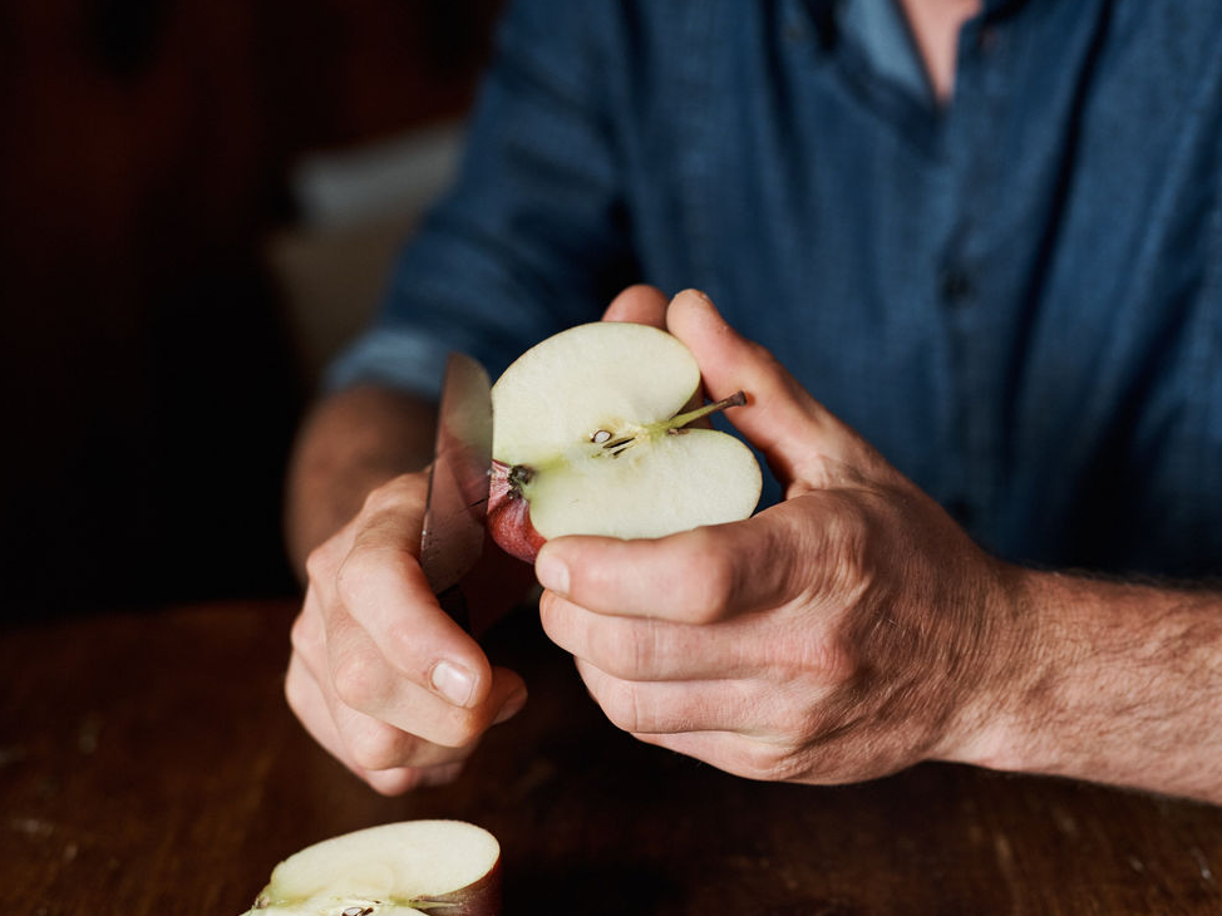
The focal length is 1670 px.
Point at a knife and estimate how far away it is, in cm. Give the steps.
Position in the image: (458, 484)
Opposite edges: (448, 612), (468, 355)
Size in pixels = sqrt((468 - 448)^2 + (612 - 355)^2) = 258 px
Physical size: about 6.6 cm
Distance = focal length * physical size / size in pixels = 1670 * 6.6 / 258 = 42.7 cm
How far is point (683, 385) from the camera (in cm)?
44.4
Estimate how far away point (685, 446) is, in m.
0.432
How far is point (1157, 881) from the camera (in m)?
0.488
